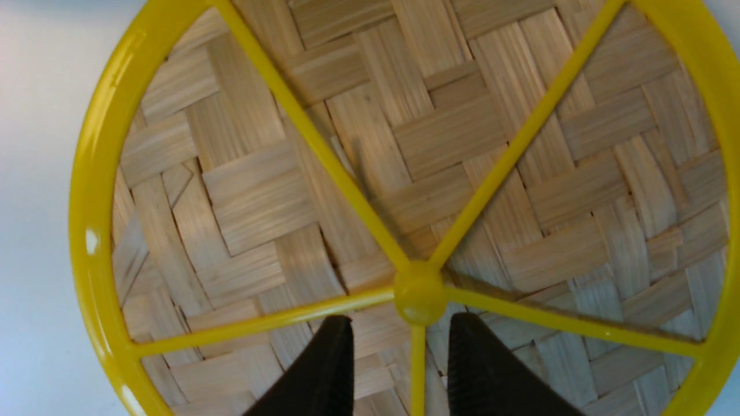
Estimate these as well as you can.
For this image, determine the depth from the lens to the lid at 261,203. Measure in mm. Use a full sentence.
In this image, the depth of the lid at 261,203 is roughly 152 mm.
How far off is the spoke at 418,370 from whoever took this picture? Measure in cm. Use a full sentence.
The spoke at 418,370 lies at roughly 15.6 cm from the camera.
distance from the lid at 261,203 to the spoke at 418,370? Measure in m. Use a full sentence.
distance from the lid at 261,203 to the spoke at 418,370 is roughly 0.068 m
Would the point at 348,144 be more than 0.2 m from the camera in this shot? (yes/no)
No.
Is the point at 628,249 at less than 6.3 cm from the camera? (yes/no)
No.
